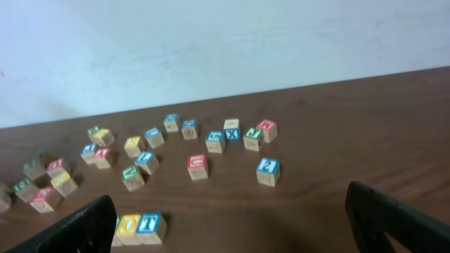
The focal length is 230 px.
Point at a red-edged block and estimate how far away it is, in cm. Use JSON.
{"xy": [197, 164], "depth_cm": 39.4}
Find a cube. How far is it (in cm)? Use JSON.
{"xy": [216, 143], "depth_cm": 43.8}
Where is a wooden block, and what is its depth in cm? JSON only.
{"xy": [152, 228], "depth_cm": 31.1}
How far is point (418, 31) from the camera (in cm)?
50.7
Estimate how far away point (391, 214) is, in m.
0.069
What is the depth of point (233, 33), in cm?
53.1
